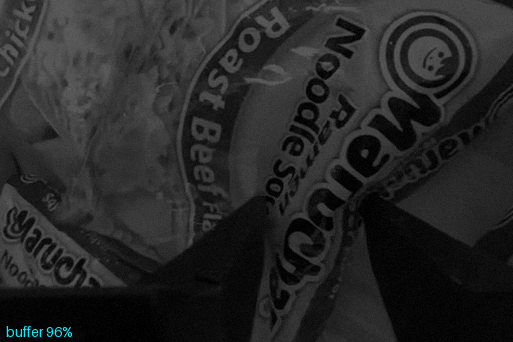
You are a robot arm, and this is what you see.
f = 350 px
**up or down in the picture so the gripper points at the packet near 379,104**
up

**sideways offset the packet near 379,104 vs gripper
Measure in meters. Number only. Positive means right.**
0.010

